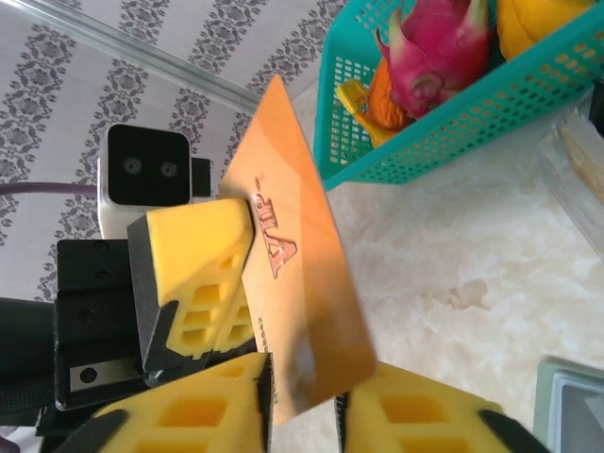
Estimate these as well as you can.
- the teal basket at (521, 90) vertical misalignment, end effector frame (m; use signs: + is up): 0.047
- wrist-cam TCP alignment to the orange-brown card at (307, 315) (m; count right and up as positive): (0.001, 0.017)
- forward distance from the gripper tips along the approach axis to the teal basket at (521, 90) (m): 0.224
- camera range to the orange-brown card at (307, 315) (m): 0.087
- the teal basket at (521, 90) offset left or right of the fingertips (m; use signs: + is right): 0.165
